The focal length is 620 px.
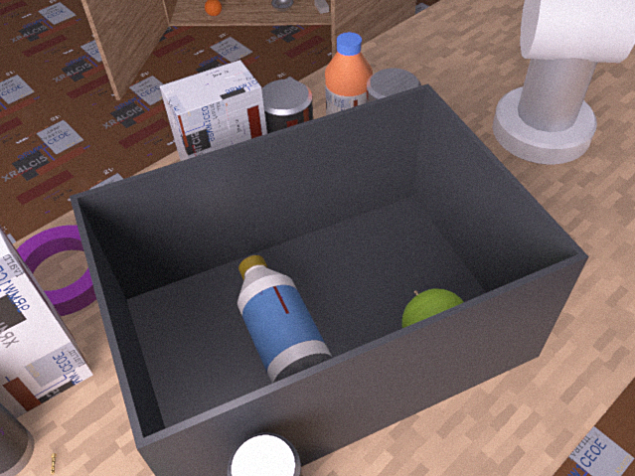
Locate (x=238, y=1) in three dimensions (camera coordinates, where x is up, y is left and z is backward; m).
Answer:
(0.878, 0.295, -2.302)

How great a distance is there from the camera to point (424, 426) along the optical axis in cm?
59.7

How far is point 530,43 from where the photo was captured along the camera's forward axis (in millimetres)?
714

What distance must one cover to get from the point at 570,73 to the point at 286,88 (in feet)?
1.117

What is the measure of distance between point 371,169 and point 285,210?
0.110 metres

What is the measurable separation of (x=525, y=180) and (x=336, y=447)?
17.02 inches

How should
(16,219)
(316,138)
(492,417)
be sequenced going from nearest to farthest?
(492,417) → (316,138) → (16,219)

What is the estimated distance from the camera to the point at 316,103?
0.914 metres

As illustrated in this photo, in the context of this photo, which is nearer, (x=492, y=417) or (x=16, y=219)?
(x=492, y=417)

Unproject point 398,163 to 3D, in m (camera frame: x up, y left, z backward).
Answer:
(0.088, -0.096, -0.728)

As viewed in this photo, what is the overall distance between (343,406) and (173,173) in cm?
27.1

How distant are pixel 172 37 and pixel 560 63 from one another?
5.664ft

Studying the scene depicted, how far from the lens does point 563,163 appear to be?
81.9cm

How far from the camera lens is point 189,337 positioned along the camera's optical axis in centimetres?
66.5

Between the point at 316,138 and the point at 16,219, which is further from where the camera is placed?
the point at 16,219

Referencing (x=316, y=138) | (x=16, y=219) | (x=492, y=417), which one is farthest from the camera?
(x=16, y=219)

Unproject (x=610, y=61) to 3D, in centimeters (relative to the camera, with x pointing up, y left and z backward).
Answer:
(20.8, -34.4, -72.0)

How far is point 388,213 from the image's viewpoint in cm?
76.9

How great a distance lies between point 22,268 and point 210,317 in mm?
219

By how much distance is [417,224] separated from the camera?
75.6cm

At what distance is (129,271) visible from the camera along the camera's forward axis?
2.194ft

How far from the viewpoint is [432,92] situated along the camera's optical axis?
65.2cm
